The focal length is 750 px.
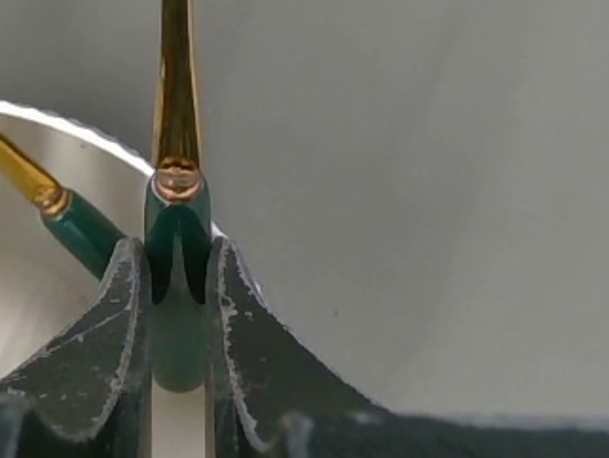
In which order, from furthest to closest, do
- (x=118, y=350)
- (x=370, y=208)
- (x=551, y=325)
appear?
1. (x=551, y=325)
2. (x=370, y=208)
3. (x=118, y=350)

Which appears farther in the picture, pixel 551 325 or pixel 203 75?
pixel 551 325

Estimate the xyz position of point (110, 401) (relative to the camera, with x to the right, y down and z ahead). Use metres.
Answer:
(-0.019, 0.017, 0.074)

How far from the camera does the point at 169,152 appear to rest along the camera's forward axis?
5.02 inches

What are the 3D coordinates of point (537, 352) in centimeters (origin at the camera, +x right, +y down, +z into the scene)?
(8.1, 4.3, 27.9)

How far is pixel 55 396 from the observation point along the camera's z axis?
0.074 meters

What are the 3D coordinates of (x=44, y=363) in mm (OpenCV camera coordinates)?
(-30, 16, 85)

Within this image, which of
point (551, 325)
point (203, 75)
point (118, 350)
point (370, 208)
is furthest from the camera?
point (551, 325)

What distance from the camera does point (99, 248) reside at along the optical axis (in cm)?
14.7

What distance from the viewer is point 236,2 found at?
0.771 ft

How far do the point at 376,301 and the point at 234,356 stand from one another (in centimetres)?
17.4

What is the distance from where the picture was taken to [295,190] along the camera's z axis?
249mm

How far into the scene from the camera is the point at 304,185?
250 millimetres

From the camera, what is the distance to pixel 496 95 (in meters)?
0.261

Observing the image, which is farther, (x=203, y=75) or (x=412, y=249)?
(x=412, y=249)

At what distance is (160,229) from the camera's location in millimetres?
129

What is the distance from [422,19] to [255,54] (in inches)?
2.29

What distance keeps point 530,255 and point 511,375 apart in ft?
0.140

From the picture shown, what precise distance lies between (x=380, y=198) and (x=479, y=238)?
38 mm

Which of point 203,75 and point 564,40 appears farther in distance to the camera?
point 564,40

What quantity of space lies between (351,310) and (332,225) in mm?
30

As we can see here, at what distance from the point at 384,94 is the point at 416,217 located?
0.142 feet

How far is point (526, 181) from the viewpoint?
0.269m
